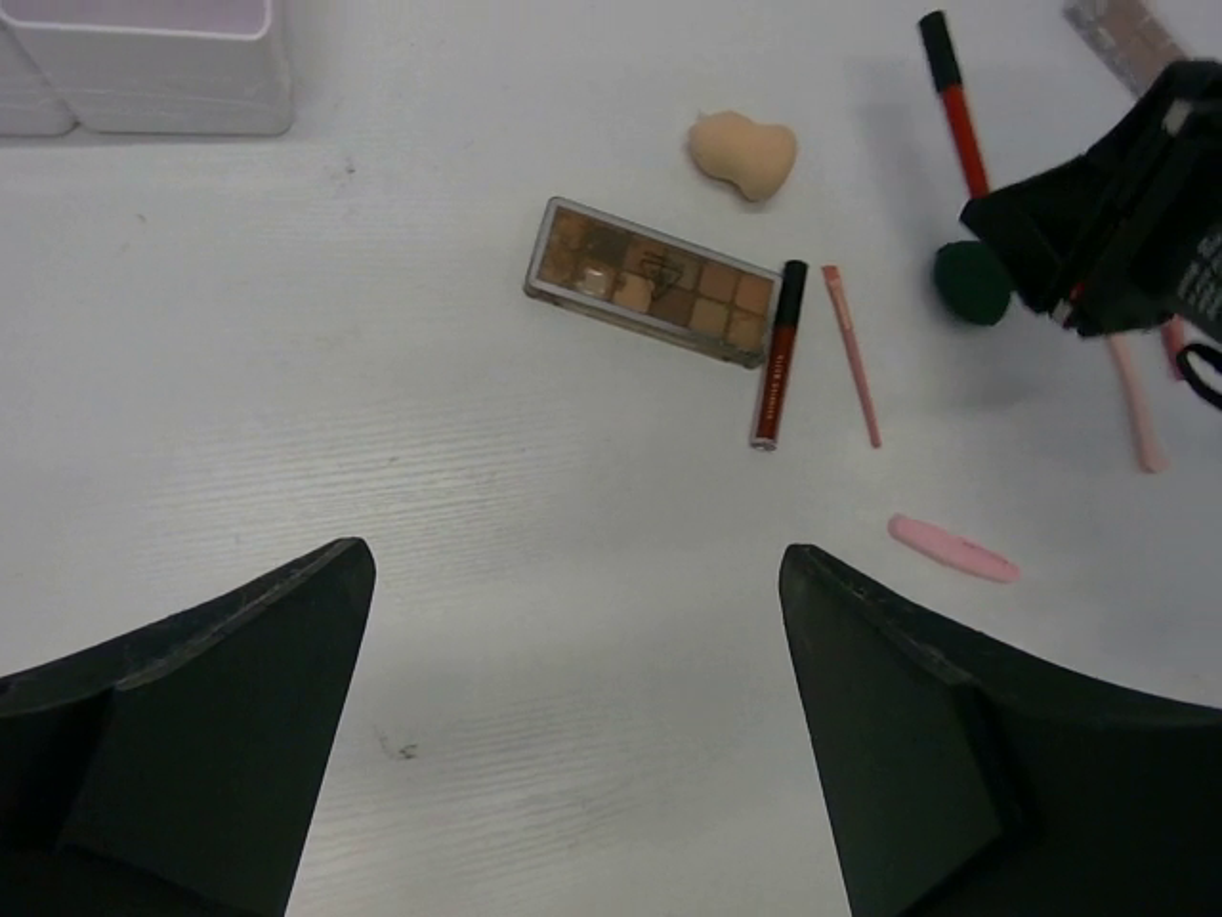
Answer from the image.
If you widened the canvas to add room next to the thin pink-red stick located at (833, 281) on the side away from the brown eyeshadow palette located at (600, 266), which edge would you extend, right or left?
=> Right
Pulling the thin pink-red stick located at (833, 281) toward the side edge of the photo it's farthest from: left or right?
=> Left
Sweeping a ruler's edge bottom-to-top across the picture, which object does it meet first, the beige sponge or the red gloss stick located at (774, 383)?
=> The red gloss stick
